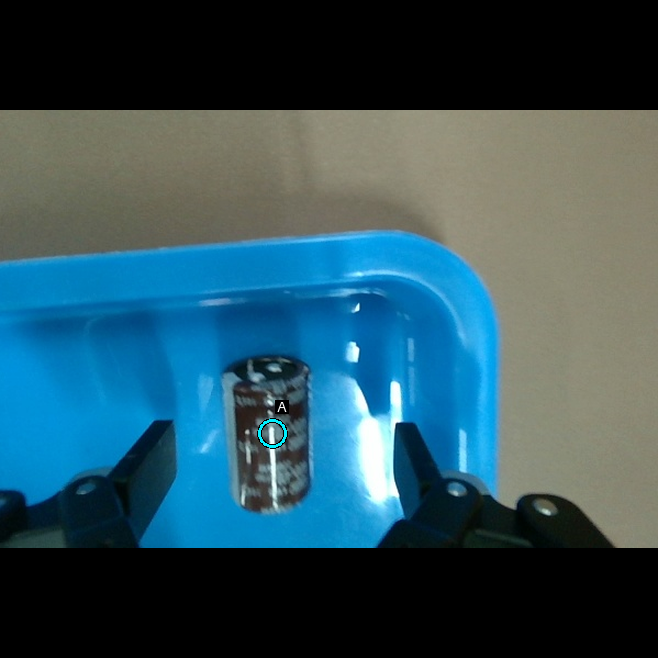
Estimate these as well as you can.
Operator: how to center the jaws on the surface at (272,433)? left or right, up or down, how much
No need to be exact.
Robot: 2 mm to the left, 19 mm up
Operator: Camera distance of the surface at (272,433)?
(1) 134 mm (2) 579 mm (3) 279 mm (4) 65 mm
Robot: 1
